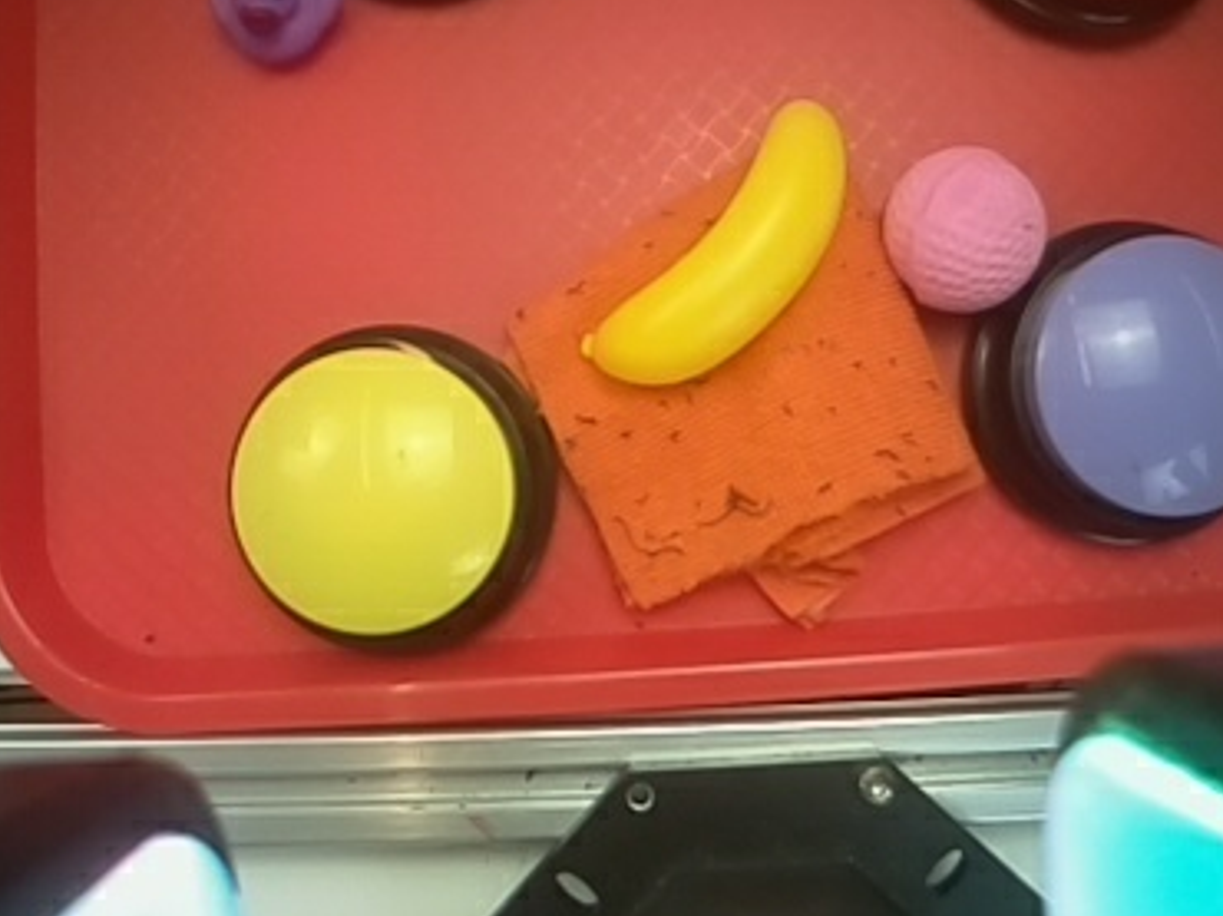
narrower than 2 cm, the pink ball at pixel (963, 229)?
no
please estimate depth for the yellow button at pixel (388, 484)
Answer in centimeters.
26.1 cm.
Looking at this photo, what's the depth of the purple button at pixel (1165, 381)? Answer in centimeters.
I'd say 26.9 cm.
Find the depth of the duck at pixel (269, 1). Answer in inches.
Somewhere near 11.4 in.
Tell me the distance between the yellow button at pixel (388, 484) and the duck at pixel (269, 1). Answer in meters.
Around 0.138 m, point to point.
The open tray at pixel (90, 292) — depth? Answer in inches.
It's about 11.8 in away.
